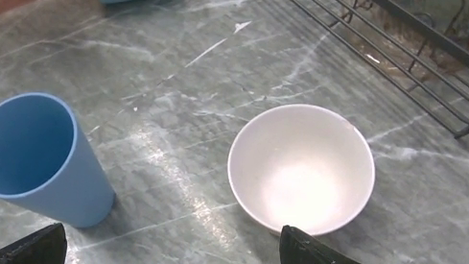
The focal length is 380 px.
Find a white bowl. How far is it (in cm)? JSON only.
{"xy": [301, 165], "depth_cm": 34.4}
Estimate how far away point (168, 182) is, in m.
0.388
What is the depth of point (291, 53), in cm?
42.5
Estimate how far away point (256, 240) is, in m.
0.354
